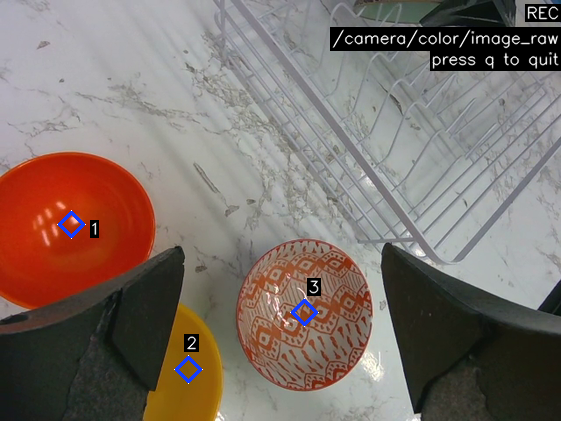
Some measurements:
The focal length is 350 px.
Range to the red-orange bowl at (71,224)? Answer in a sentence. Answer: The distance between the camera and the red-orange bowl at (71,224) comes out to 0.266 metres.
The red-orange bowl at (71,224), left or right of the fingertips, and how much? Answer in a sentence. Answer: Seen from the wrist camera, the red-orange bowl at (71,224) is offset from the fingertips by 0.165 metres to the left.
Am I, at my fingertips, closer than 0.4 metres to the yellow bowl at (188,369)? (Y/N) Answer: Y.
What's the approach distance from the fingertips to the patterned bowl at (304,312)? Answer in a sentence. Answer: The along-axis distance from the fingertips to the patterned bowl at (304,312) works out to 0.051 metres.
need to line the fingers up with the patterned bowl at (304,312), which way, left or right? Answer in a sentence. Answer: With respect to the fingers, the patterned bowl at (304,312) is located on the right.
